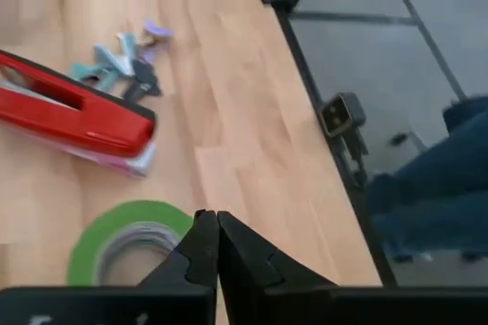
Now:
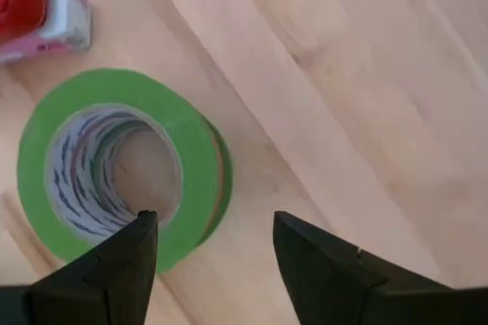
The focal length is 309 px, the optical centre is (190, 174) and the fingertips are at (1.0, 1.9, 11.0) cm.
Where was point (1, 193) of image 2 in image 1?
[1, 243]
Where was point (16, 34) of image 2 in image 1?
[109, 153]
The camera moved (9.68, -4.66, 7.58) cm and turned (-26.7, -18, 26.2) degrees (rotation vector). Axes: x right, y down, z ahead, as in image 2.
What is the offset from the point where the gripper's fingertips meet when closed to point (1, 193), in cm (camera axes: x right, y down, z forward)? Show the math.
In image 1: (1, 243)
Lens distortion: small
Without the rotation = (1, 243) rotated by (26.7, 18, -26.2) degrees = (130, 146)
Parallax in x = 130 - 1 = 129 px
Pixels from centre = 130 - 190 = -60 px
Depth = (focal length * move right - pixels from centre * move ahead) / parallax = (309 * 9.68 - (-60) * 7.58) / 129 = (2991.12 - (-454.8)) / 129 = 3445.92 / 129 = 26.7 cm
Right of the camera ~ -16.5 cm
Down from the camera ~ 1.7 cm
Offset = (right, down, depth) - fingertips = (-16.5, 1.7, 26.7) - (1.0, 1.9, 11.0) = (-17.5, -0.2, 15.7) cm
Between the fingers? no
